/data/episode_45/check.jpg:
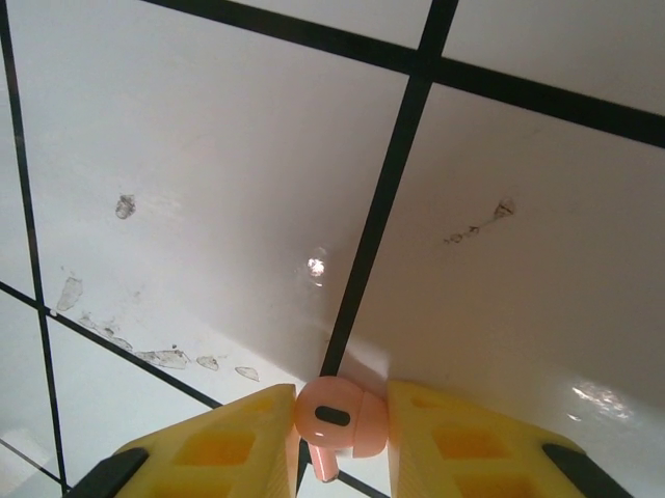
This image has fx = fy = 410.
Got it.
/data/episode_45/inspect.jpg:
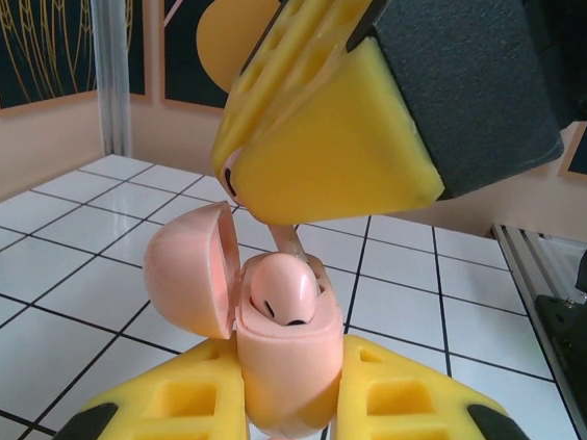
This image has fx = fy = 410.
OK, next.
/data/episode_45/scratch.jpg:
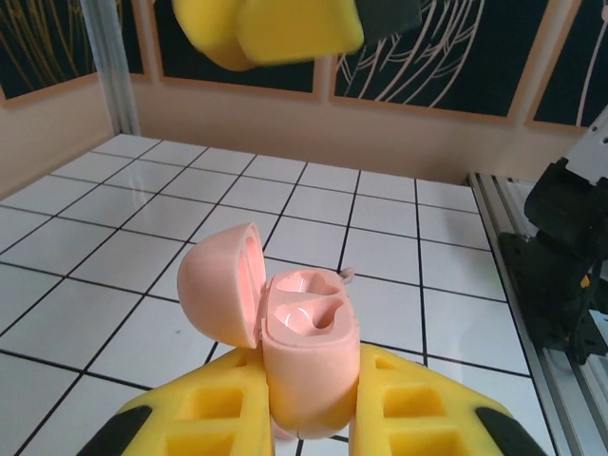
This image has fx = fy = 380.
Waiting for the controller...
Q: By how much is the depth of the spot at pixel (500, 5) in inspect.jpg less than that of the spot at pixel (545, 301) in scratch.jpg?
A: 35.6 cm.
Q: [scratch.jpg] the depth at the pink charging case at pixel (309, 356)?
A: 6.9 cm.
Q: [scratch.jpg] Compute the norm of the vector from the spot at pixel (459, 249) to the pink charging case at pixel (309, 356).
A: 49.3 cm.
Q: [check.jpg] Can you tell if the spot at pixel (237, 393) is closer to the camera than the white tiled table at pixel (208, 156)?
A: No.
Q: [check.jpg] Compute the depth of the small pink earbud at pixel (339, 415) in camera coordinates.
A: 8.9 cm.
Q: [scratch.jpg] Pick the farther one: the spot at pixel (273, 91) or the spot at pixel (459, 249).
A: The spot at pixel (273, 91).
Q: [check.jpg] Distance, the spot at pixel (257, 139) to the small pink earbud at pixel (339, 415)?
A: 6.1 cm.
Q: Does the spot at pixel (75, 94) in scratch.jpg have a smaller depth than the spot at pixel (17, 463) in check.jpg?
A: No.
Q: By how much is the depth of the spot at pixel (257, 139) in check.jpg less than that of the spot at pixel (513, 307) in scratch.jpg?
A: 34.7 cm.
